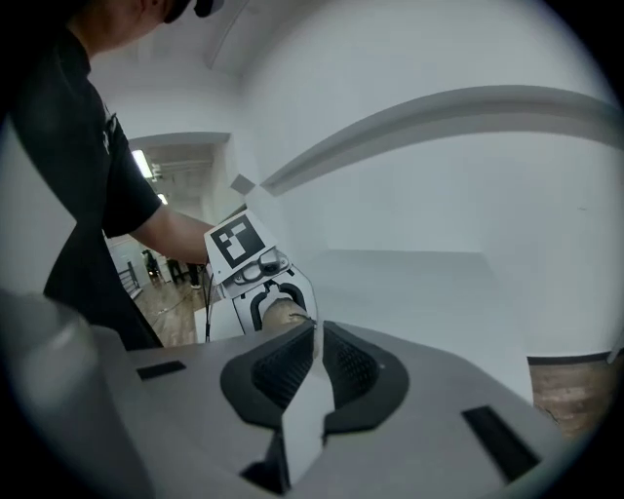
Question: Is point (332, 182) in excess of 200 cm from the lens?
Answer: No.

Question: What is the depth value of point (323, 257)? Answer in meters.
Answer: 1.056 m.

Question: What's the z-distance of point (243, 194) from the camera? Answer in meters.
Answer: 1.702 m.

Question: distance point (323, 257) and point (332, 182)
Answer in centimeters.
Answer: 56.3 cm.

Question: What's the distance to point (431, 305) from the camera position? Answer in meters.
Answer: 0.342 m.

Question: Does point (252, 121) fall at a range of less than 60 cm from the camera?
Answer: No.

